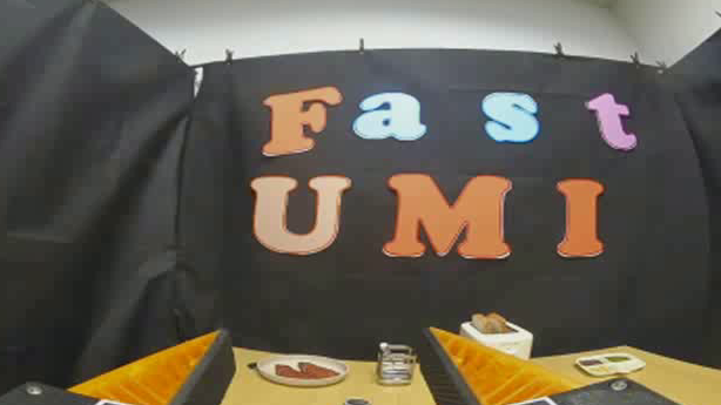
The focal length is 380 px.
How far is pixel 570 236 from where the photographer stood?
0.975 meters

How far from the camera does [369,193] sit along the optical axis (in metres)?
1.062

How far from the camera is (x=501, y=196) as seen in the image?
3.334ft

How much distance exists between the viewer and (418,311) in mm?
994

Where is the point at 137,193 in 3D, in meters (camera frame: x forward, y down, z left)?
(1.011, -0.033, 0.660)

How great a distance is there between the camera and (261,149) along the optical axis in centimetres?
112.9

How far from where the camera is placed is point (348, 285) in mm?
1029

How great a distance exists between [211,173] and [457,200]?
0.739 m

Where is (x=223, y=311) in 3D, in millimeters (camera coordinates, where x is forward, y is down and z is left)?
(1083, 388, 413)

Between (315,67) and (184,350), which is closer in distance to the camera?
(184,350)

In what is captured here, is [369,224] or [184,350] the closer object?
[184,350]

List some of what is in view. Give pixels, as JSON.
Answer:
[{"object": "shiny clear cup", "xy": [393, 362]}]

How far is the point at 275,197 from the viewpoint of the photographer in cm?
109.7

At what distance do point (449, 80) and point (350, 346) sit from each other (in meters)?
0.936

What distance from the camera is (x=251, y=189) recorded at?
1116 millimetres

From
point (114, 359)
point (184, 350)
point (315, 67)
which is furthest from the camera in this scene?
point (315, 67)

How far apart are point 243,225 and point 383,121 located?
543 millimetres

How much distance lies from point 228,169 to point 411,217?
1.901 feet
